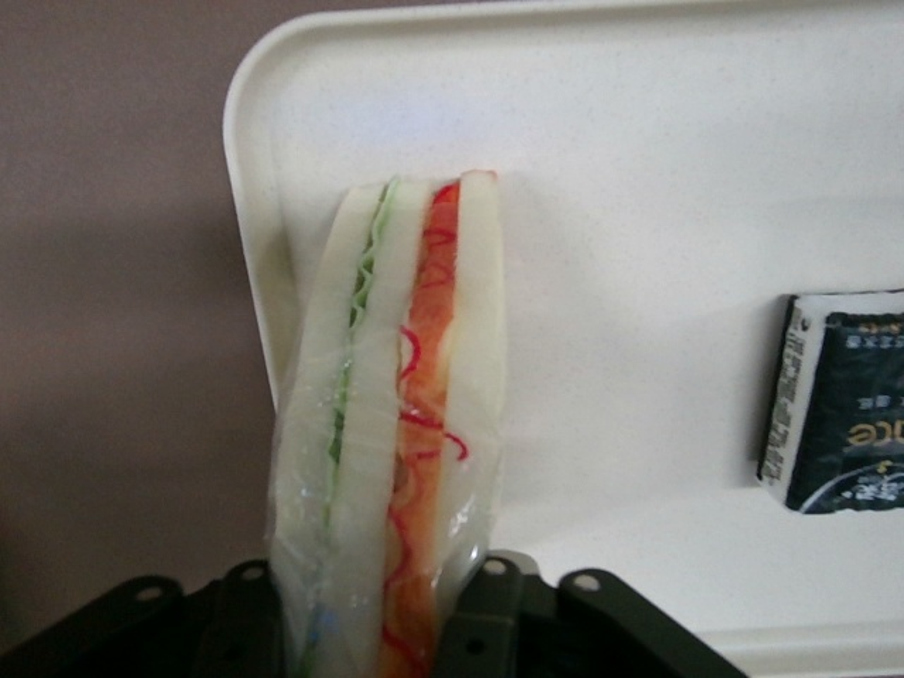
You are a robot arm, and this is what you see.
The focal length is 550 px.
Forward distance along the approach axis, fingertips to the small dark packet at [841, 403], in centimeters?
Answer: Approximately 2.0cm
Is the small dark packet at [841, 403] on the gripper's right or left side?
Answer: Right
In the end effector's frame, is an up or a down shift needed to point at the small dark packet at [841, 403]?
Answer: Up
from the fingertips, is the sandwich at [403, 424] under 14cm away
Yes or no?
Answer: Yes
